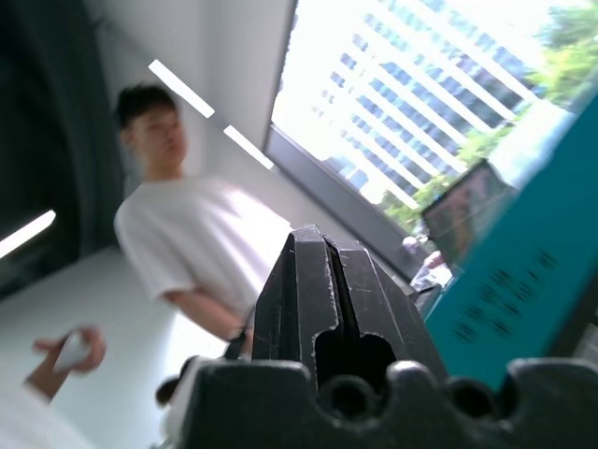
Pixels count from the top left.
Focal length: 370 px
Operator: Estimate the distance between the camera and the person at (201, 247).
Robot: ~40.4 inches
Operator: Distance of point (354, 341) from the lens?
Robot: ~2.6 inches
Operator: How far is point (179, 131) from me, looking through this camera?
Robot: ~41.8 inches
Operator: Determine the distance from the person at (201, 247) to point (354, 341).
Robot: ~39.4 inches
